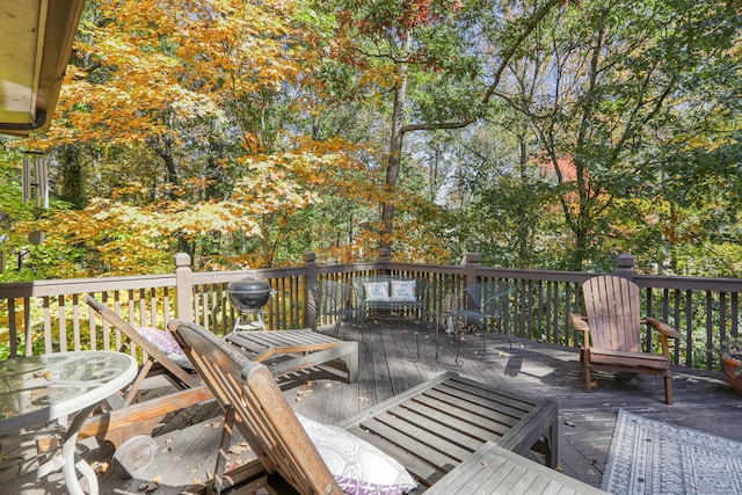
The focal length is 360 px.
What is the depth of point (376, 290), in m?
5.074
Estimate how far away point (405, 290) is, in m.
5.143
